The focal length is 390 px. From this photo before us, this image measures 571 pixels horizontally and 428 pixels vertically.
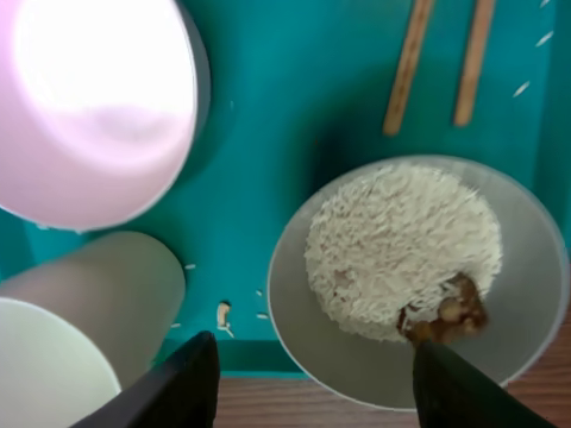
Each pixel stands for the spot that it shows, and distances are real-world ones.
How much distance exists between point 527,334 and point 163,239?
0.611 ft

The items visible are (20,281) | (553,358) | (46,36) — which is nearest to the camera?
(20,281)

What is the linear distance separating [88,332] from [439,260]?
0.493ft

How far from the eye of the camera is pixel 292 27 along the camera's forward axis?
16.9cm

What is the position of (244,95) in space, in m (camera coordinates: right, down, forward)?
(-0.019, -0.056, 0.183)

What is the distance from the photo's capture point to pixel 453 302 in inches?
7.00

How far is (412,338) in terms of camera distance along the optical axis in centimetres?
18.8

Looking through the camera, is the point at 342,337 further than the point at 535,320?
Yes

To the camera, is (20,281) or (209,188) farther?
(209,188)

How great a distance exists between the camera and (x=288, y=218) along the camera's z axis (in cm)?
20.0

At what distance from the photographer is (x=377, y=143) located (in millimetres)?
179

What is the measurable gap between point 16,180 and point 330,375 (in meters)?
0.166

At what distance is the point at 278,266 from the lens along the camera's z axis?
7.21 inches

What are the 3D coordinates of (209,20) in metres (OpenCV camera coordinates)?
(-0.033, -0.086, 0.174)

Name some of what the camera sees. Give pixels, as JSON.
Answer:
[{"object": "cup", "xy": [44, 333]}]

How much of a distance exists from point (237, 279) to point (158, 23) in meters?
0.133

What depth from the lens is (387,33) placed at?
163mm

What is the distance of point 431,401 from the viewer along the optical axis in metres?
0.079
